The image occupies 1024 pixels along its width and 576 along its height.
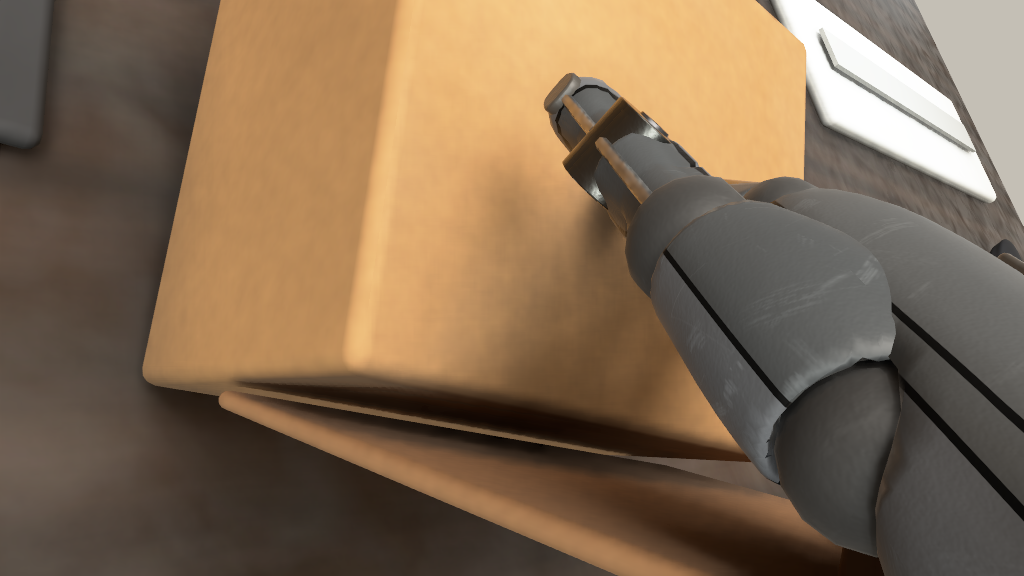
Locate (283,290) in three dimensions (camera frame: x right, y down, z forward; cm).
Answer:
(-4.5, 0.1, 16.6)

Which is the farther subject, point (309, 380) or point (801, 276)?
point (309, 380)

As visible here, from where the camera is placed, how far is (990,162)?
4.260 ft

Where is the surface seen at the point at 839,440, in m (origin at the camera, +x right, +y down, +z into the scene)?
(0.030, 0.014, 0.075)

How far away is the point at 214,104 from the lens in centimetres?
21.9

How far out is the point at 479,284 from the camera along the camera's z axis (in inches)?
6.48

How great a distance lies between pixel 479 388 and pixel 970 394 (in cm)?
10.5

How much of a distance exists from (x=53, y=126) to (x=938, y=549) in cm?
23.0

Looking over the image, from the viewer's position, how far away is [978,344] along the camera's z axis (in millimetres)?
72

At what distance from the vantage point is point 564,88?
14.6cm

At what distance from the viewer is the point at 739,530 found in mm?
133

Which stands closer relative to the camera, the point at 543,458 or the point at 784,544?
the point at 784,544

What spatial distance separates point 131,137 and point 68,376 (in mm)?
75

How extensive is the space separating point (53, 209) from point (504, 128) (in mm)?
123

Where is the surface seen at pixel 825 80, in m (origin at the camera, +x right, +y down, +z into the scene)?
(0.273, -0.181, 0.728)

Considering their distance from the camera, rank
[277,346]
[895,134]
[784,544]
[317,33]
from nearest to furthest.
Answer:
[784,544] → [277,346] → [317,33] → [895,134]

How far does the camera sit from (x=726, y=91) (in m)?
0.239

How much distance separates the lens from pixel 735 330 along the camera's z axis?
0.087 meters

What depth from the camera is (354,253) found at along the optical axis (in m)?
0.150

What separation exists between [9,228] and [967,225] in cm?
103.4

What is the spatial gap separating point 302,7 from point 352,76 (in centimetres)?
3.8

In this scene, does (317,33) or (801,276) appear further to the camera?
(317,33)

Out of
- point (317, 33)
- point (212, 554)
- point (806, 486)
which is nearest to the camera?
point (806, 486)
